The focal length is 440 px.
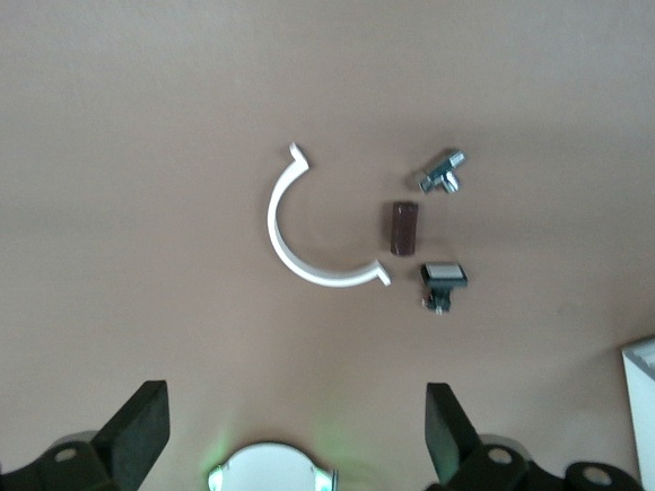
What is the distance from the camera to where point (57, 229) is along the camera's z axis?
0.520 m

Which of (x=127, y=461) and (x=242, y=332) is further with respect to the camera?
(x=242, y=332)

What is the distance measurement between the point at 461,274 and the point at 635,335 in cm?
28.9

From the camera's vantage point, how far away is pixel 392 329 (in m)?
0.585

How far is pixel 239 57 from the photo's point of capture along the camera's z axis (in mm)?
455

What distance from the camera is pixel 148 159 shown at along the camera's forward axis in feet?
1.614

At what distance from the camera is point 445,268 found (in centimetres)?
54.1

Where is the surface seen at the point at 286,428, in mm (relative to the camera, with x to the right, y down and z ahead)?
(-61, 270, 644)

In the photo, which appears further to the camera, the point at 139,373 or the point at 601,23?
the point at 139,373

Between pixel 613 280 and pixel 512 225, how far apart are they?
16.8cm

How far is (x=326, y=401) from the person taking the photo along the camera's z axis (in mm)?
628

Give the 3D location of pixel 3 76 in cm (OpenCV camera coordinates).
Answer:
(-34.2, -17.9, 45.5)

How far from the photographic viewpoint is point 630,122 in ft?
1.621

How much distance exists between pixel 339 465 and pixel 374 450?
60 millimetres

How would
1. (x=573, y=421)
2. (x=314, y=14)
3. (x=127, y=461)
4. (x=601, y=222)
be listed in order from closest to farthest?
(x=127, y=461) < (x=314, y=14) < (x=601, y=222) < (x=573, y=421)

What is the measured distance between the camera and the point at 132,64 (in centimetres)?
45.4

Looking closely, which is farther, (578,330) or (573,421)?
(573,421)

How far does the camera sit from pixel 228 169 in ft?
1.637

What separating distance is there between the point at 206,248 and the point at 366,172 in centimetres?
21.5

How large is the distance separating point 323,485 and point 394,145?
0.517m

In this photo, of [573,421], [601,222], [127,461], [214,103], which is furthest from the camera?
[573,421]

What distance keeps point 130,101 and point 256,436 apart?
48.7 cm

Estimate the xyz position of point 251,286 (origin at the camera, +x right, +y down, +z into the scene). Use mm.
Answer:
(-97, 52, 555)
